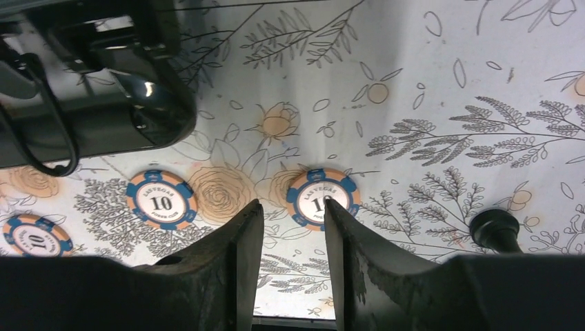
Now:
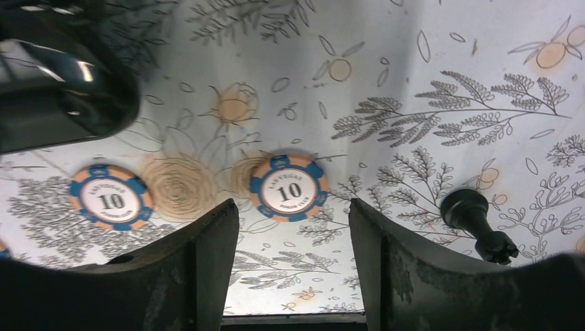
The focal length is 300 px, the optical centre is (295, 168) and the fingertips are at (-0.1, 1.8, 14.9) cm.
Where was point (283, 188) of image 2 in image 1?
[317, 199]
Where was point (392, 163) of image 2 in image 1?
[423, 180]
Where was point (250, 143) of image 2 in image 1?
[290, 156]
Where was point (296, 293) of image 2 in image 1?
[323, 299]
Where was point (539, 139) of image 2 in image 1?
[575, 164]
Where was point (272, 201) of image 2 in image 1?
[307, 210]
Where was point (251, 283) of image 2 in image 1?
[280, 286]
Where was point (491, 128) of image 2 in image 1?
[525, 152]
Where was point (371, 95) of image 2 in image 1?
[406, 117]
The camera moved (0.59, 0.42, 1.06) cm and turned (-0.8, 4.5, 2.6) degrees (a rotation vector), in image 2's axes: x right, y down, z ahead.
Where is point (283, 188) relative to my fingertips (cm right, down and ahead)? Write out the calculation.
Match in image 1: (317, 199)
Lens distortion: small
Without the rotation = (317, 199) rotated by (0.8, -4.5, -2.6) degrees = (295, 194)
Disparity in x = 295 - 283 = 12 px
Pixels from centre = 295 - 295 = 0 px
Depth = (focal length * move right - pixels from centre * move ahead) / disparity = (300 * 0.59 - 0 * 1.06) / 12 = (177 - 0) / 12 = 177 / 12 = 14.8 cm
Right of the camera = (x - centre x) * depth / focal length = (283 - 295) * 14.8 / 300 = -0.6 cm
Down from the camera = (y - centre y) * depth / focal length = (188 - 168) * 14.8 / 300 = 1.0 cm
Offset = (right, down, depth) - fingertips = (-0.6, 1.0, 14.8) - (-0.1, 1.8, 14.9) = (-0.5, -0.8, -0.1) cm
Between the fingers? maybe
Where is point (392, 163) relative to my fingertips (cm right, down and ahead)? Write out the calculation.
Match in image 1: (423, 180)
Lens distortion: small
Without the rotation = (423, 180) rotated by (0.8, -4.5, -2.6) degrees = (396, 170)
Disparity in y = 170 - 163 = 7 px, too small to triangulate
Depth by eye ~ 14.9 cm
Right of the camera = (x - centre x) * depth / focal length = (392 - 295) * 14.9 / 300 = 4.8 cm
Down from the camera = (y - centre y) * depth / focal length = (163 - 168) * 14.9 / 300 = -0.2 cm
Offset = (right, down, depth) - fingertips = (4.8, -0.2, 14.9) - (-0.1, 1.8, 14.9) = (4.9, -2.0, 0.0) cm
Between the fingers? no
